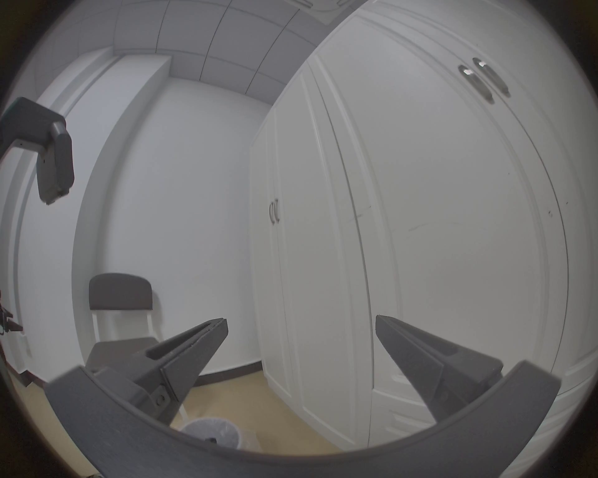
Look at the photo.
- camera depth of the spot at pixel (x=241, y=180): 131.4 centimetres
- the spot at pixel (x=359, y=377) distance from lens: 32.9 centimetres
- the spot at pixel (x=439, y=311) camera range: 21.3 centimetres
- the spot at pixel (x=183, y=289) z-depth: 89.9 centimetres
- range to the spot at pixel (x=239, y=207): 125.1 centimetres
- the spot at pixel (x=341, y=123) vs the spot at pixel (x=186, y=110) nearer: the spot at pixel (x=341, y=123)
